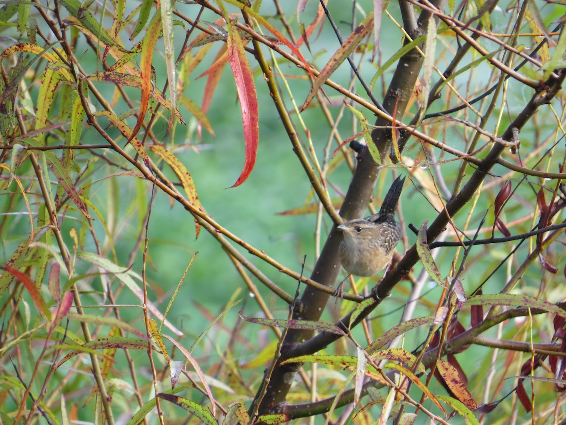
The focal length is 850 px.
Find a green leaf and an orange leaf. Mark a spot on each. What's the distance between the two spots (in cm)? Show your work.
Green leaf: at (428, 256), depth ~ 63.3 cm
Orange leaf: at (244, 101), depth ~ 60.7 cm
Offset across the image ~ 17.5 cm
Depth offset = 63.3 - 60.7 = 2.6 cm
Straight-line distance = sqrt(offset across the image**2 + depth offset**2) = sqrt(17.5**2 + 2.6**2) = 17.7 cm
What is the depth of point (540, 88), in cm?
58.3
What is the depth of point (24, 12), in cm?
66.1
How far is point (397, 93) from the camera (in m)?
0.843
